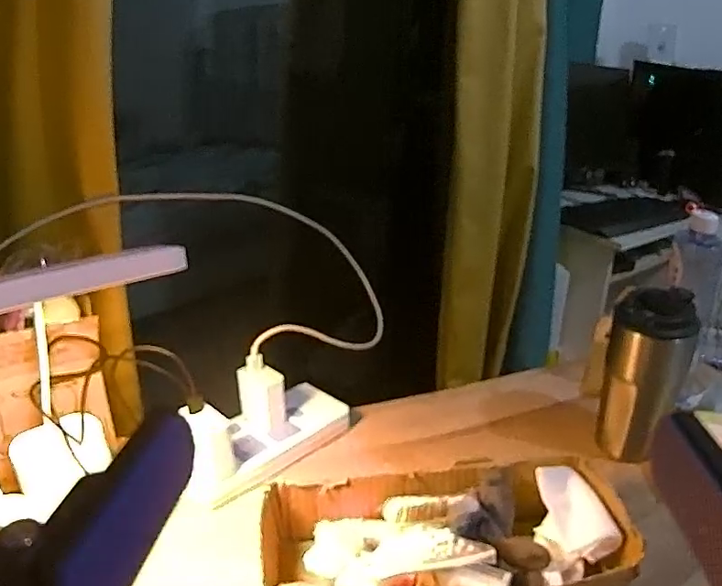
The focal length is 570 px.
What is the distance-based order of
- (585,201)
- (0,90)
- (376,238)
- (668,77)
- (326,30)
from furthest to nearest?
1. (668,77)
2. (585,201)
3. (376,238)
4. (326,30)
5. (0,90)

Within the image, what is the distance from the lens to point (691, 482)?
0.087 metres

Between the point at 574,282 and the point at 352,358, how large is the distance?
587 millimetres

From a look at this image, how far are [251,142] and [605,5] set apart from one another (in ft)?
5.571

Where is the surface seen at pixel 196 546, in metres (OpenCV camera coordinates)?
(-0.143, 0.215, 0.430)

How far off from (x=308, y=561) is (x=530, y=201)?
0.911 metres

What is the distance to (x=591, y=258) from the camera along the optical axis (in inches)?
49.61

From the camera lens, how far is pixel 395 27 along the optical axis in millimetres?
1059

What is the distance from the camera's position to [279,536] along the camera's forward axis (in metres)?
0.427

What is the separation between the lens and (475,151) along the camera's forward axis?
984 millimetres

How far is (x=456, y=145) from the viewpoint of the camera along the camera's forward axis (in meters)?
0.980

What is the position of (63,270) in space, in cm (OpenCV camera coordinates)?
(-15.9, -1.0, 27.0)

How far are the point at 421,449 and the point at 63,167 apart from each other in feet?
1.515

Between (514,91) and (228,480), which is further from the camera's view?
(514,91)

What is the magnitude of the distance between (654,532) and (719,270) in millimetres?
295

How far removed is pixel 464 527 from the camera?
0.385 meters

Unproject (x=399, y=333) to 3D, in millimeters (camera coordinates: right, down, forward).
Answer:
(86, 90, 1242)

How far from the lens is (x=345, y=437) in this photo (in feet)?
1.894

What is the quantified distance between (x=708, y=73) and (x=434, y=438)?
5.366 ft

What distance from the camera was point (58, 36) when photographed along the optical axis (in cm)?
44.6

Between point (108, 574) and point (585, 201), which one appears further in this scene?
point (585, 201)

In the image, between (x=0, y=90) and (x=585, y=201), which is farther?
(x=585, y=201)

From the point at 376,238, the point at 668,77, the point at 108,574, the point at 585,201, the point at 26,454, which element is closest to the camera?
the point at 108,574
